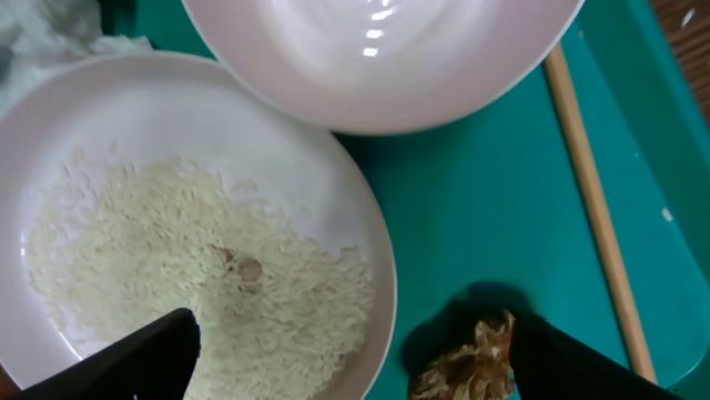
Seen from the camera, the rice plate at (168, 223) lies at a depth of 16.3 centimetres.
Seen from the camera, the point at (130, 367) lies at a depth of 6.8 centimetres.
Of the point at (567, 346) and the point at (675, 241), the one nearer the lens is the point at (567, 346).
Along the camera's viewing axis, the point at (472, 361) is 15.3 centimetres out.
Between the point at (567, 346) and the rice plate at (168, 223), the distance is 15.8 centimetres.
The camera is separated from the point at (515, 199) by 15.5 centimetres.
